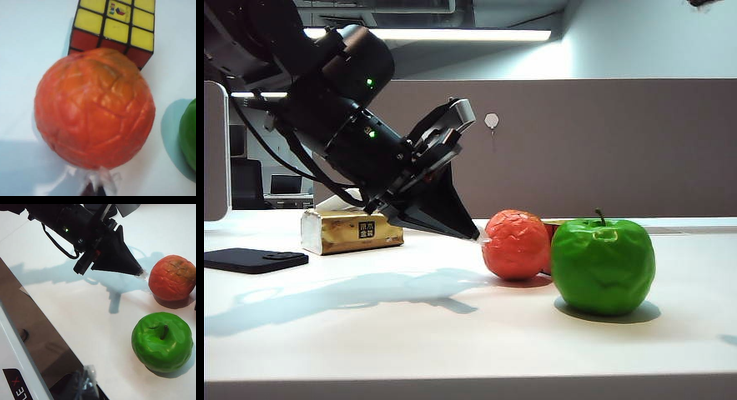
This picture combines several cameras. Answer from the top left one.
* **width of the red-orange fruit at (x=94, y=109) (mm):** 66
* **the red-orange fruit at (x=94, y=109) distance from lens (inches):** 3.8
